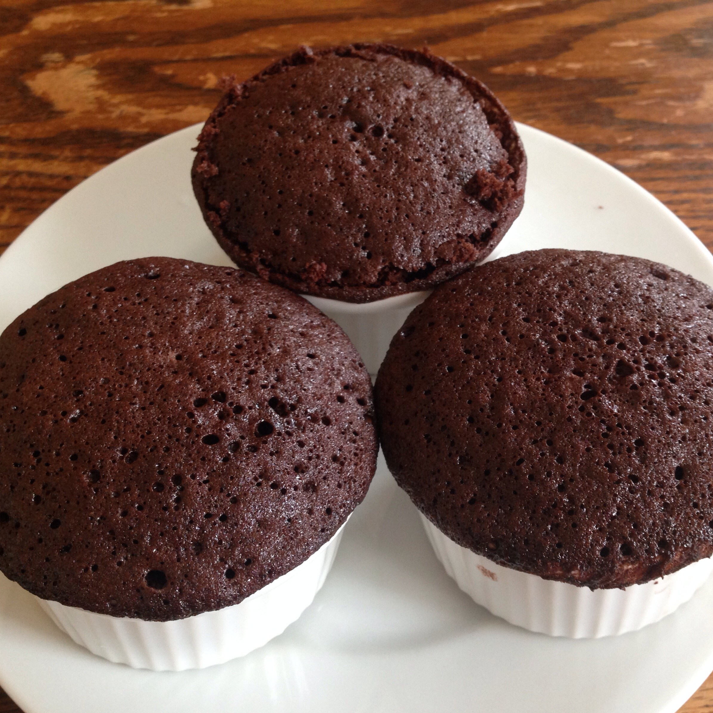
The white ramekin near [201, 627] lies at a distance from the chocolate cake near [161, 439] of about 4 cm.
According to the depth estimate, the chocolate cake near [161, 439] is 26 cm from the camera.
